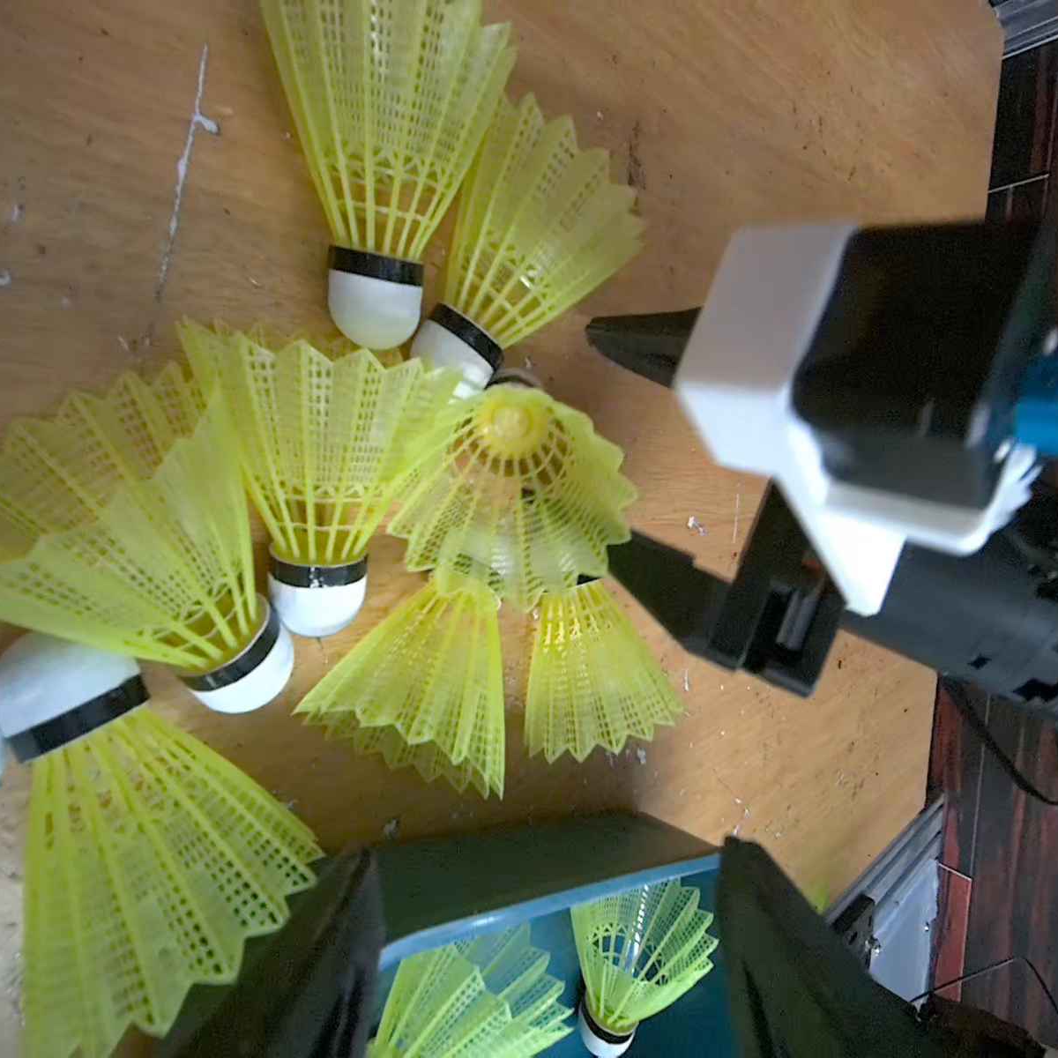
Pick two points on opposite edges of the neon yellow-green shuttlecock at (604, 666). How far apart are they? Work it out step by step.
True span ~ 4.9 cm
Opposite edges: (527, 687), (652, 653)
Span in pixels = sqrt((652 - 527)**2 + (687 - 653)**2) = 130 px
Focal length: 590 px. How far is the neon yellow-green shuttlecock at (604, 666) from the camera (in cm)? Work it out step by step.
Distance from the camera = focal length * true span / span in pixels = 590 * 4.9 / 130 = 22.2 cm
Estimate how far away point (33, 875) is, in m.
0.128
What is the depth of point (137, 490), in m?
0.127
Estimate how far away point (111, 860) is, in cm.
12.6
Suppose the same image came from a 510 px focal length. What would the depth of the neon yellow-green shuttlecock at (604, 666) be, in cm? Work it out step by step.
Distance from the camera = focal length * true span / span in pixels = 510 * 4.9 / 130 = 19.2 cm
